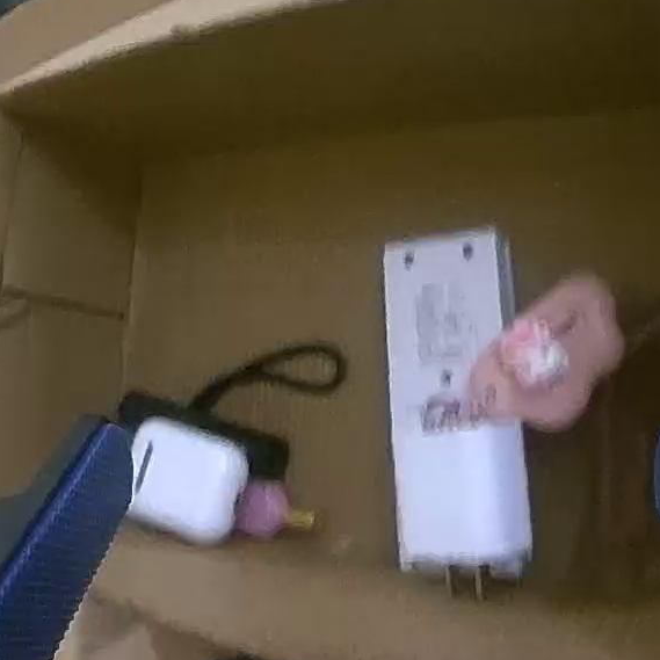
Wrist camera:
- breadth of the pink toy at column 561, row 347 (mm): 34
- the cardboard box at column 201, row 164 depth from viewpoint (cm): 34.5
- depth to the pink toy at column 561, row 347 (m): 0.214
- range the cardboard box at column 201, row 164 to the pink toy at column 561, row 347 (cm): 21.0
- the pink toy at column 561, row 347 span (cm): 5.2
